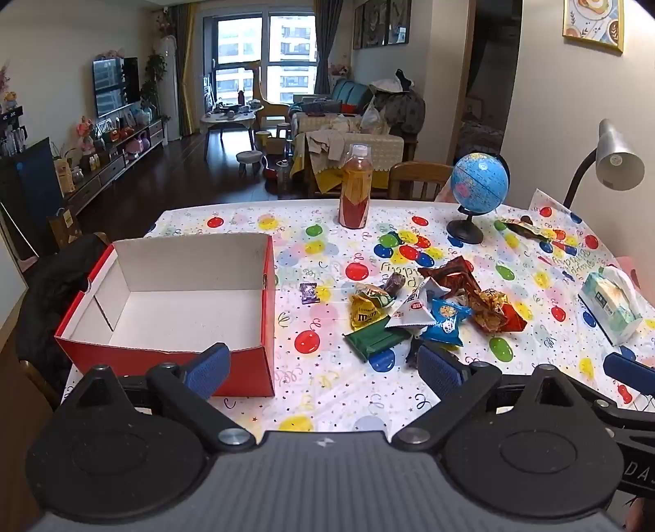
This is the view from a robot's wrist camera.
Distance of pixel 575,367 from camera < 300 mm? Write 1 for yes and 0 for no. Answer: 0
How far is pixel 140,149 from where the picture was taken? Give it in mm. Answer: 3036 mm.
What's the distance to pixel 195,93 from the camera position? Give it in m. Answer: 3.923 m.
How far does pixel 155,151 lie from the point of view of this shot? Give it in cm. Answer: 365.7 cm.
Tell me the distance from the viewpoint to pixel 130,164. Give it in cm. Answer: 282.9 cm.
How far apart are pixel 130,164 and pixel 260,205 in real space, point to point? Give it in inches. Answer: 122.4 in.
